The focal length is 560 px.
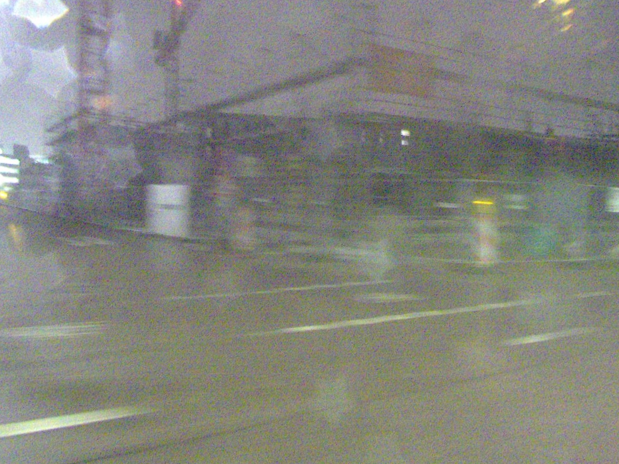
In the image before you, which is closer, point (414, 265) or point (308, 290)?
point (308, 290)

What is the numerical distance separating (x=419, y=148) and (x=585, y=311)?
1723cm

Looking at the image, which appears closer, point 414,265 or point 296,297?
point 296,297

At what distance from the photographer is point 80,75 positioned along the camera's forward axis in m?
41.1

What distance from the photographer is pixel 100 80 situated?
4353 cm

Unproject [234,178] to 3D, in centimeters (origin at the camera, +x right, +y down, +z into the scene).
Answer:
(-226, -154, 1661)

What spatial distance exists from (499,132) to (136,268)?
66.4 feet

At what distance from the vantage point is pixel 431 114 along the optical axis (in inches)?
928

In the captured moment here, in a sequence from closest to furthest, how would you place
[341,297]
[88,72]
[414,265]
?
[341,297] < [414,265] < [88,72]

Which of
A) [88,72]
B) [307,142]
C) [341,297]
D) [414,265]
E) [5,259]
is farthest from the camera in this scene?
[88,72]

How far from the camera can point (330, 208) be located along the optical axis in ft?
84.3

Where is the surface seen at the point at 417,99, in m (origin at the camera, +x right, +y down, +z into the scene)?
(4.31, -5.17, 22.75)

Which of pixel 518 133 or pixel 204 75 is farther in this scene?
pixel 518 133

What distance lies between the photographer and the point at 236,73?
630 inches

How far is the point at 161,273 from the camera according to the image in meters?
10.9

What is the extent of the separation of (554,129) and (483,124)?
522 centimetres

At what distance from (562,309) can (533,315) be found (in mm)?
717

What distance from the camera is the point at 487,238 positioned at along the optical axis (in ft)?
41.5

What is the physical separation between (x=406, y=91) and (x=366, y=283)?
1380cm

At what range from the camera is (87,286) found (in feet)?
30.7

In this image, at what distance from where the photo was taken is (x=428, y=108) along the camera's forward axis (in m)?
23.0

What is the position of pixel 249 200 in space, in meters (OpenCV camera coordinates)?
(-1.61, -0.83, 14.97)

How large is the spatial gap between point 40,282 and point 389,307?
6046mm
